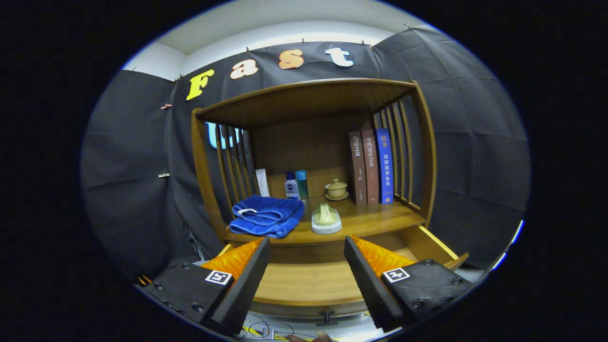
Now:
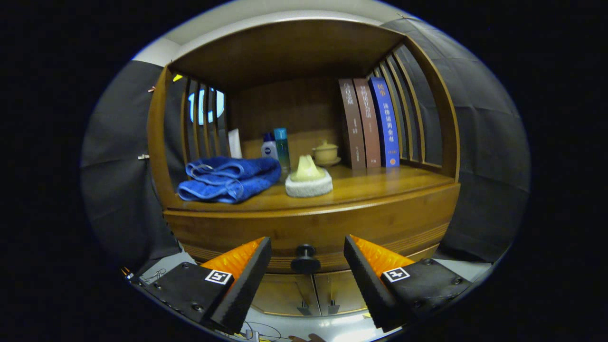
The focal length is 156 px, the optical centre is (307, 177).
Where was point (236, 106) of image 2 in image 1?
[258, 140]
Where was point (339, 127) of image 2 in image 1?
[348, 167]
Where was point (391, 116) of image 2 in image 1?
[389, 164]
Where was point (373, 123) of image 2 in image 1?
[374, 171]
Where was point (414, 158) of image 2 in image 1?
[404, 197]
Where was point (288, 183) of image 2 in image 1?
[313, 225]
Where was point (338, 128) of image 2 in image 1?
[348, 168]
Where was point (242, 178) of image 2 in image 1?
[282, 220]
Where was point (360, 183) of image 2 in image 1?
[361, 222]
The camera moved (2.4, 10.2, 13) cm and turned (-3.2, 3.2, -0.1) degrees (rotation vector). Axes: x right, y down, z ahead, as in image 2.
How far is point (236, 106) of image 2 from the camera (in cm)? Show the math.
In image 1: (258, 140)
Lens distortion: too large to triangulate
Depth ≈ 48.6 cm
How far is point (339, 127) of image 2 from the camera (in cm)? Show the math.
In image 1: (348, 167)
Lens distortion: too large to triangulate
Depth ≈ 49.7 cm
